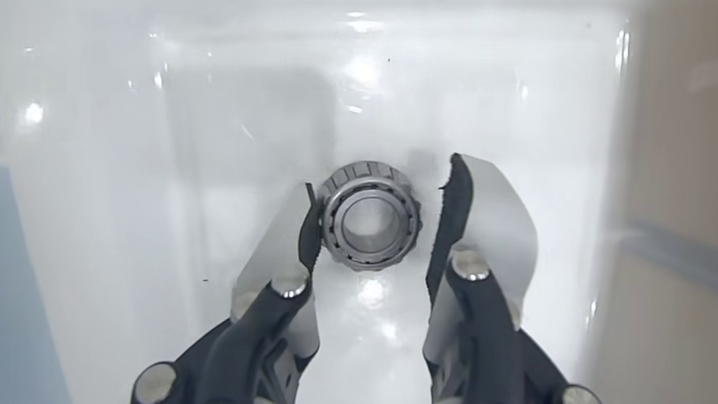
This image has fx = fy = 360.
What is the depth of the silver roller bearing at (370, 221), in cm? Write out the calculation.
Real size ≈ 3.8 cm
Opposite edges: (366, 160), (374, 270)
Size in the image = √((374 - 366)² + (270 - 160)²) = 110 px
Distance = focal length · real size / size in the image = 360 · 3.8 / 110 = 12.4 cm
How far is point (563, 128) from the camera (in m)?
0.135
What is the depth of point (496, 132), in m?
0.134
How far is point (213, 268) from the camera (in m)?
0.136
